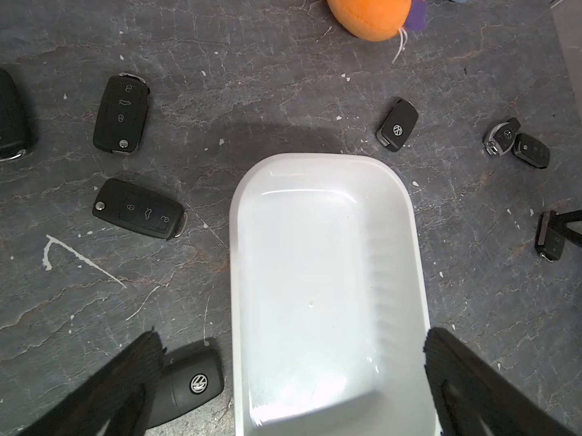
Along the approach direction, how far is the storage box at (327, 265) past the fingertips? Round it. Approx. 15 centimetres
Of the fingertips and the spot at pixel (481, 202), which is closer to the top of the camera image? The spot at pixel (481, 202)
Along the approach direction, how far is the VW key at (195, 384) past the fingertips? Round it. Approx. 6 centimetres
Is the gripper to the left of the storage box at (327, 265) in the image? Yes
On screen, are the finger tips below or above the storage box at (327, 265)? Below
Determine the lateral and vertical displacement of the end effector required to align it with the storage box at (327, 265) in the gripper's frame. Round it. 3 centimetres right, 10 centimetres down
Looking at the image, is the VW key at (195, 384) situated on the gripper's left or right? Left
